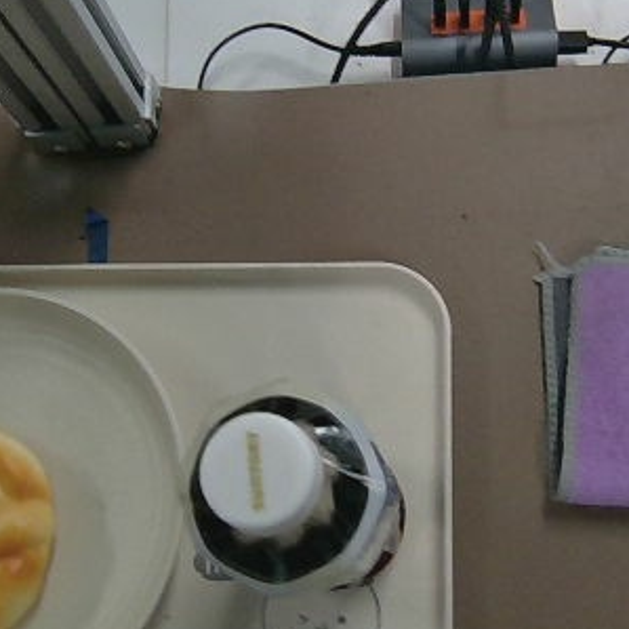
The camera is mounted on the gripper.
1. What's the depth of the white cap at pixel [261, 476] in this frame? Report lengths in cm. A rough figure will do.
25 cm
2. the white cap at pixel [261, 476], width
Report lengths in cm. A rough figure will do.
3 cm
